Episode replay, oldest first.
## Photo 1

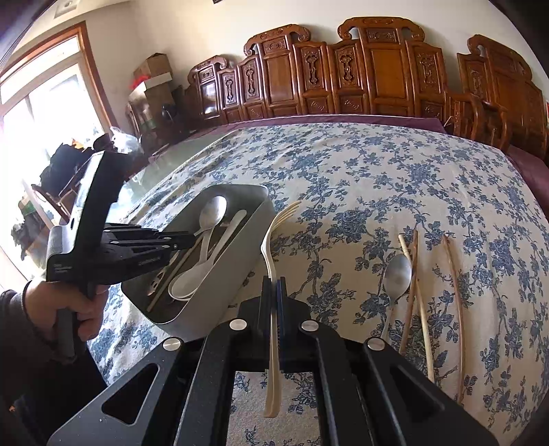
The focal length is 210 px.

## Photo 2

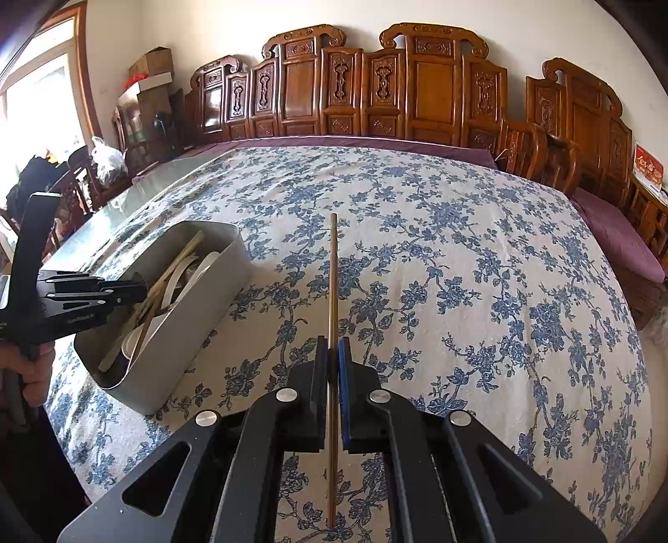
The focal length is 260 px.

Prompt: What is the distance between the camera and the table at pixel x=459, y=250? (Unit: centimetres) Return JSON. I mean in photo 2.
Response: {"answer_cm": 28}

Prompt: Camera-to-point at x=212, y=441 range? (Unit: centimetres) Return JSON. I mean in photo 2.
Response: {"answer_cm": 5}

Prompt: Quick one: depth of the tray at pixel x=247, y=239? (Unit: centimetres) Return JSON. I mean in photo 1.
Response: {"answer_cm": 23}

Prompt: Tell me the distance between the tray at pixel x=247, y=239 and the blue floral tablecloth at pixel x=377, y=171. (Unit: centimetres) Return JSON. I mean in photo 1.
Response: {"answer_cm": 27}

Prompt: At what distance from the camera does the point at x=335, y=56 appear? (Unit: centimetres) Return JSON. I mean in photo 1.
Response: {"answer_cm": 89}

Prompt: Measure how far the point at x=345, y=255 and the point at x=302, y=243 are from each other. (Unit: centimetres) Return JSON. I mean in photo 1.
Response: {"answer_cm": 5}

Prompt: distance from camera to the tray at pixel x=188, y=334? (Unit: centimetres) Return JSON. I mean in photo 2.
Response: {"answer_cm": 19}

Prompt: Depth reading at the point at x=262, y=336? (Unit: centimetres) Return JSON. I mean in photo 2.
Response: {"answer_cm": 22}

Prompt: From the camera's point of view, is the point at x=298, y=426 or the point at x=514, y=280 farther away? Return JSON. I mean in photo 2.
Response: {"answer": "point at x=514, y=280"}

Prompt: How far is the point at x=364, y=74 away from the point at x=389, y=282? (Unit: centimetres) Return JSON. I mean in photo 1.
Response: {"answer_cm": 123}

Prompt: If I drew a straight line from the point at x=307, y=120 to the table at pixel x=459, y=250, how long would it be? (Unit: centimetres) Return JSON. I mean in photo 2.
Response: {"answer_cm": 126}

